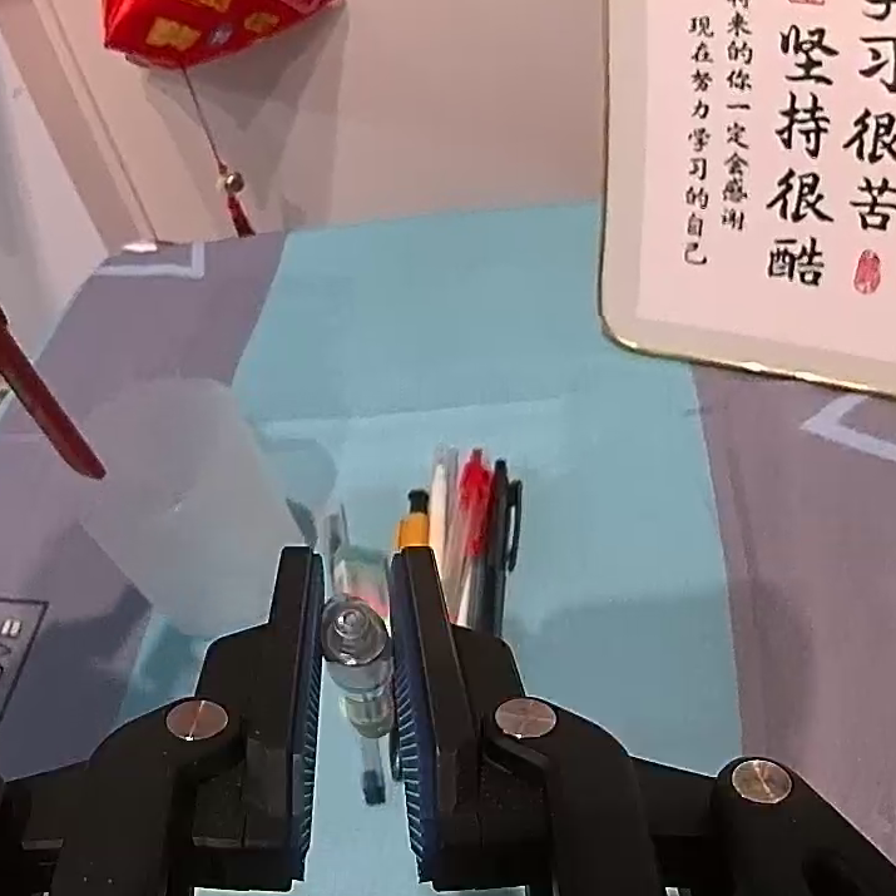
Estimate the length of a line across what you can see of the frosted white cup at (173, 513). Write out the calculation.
Real size ~ 7.2 cm
Edge pixels: (100, 547), (267, 470)
Apparent size = sqrt((267 - 100)**2 + (547 - 470)**2) = 184 px
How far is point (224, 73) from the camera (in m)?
0.702
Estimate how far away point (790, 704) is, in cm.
23.2
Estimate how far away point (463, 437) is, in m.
0.373
